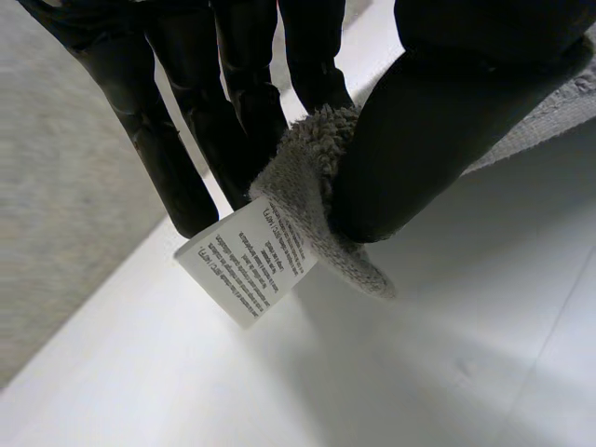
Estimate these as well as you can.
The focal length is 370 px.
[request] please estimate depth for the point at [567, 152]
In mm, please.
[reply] The camera sees the point at [567, 152] at a depth of 208 mm.
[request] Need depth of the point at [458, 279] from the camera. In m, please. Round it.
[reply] The z-distance from the camera to the point at [458, 279] is 0.20 m.
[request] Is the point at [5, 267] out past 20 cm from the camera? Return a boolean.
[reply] True
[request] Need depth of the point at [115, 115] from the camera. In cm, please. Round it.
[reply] From the viewpoint of this photo, the point at [115, 115] is 53 cm away.
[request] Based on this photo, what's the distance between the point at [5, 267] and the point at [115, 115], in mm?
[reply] The estimated distance from the point at [115, 115] to the point at [5, 267] is 254 mm.
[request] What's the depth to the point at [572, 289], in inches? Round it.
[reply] Measured from the camera, the point at [572, 289] is 6 in away.
